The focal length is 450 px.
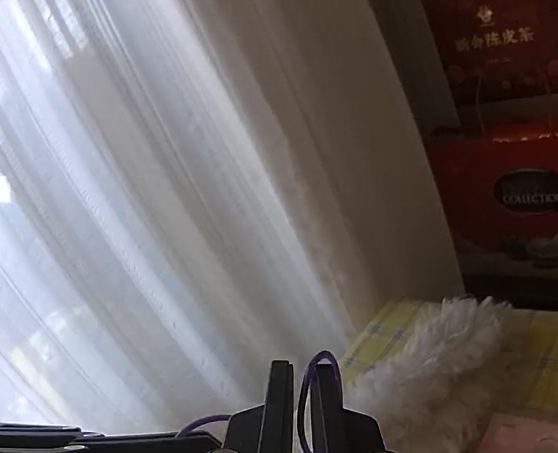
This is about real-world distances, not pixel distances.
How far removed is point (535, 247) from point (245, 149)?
1.512ft

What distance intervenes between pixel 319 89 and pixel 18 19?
12.58 inches

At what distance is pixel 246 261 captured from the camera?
1.546 feet

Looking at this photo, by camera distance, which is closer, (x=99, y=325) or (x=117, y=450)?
(x=117, y=450)

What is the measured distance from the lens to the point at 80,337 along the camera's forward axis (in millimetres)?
458

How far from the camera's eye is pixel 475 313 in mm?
296

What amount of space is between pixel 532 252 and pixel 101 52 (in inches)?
24.43

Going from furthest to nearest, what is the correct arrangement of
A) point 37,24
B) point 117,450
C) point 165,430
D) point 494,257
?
point 494,257, point 165,430, point 37,24, point 117,450

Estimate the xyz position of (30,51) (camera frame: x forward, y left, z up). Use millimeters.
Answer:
(359, 239, 172)

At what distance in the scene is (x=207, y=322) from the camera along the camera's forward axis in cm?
51.4

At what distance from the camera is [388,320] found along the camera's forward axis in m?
0.434

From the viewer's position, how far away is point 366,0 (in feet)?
1.511

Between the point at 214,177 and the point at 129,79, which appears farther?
the point at 214,177

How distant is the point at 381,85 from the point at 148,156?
0.270 metres

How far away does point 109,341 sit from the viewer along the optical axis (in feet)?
1.552

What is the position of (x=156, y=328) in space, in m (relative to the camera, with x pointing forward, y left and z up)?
(0.484, 0.139, -0.114)

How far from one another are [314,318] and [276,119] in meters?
0.224

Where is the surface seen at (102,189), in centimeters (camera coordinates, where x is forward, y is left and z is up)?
(41.2, 17.2, 3.8)

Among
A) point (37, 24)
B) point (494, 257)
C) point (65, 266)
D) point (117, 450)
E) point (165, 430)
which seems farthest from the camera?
point (494, 257)

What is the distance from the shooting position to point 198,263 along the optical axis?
1.542ft

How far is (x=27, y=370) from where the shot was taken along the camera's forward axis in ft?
1.407
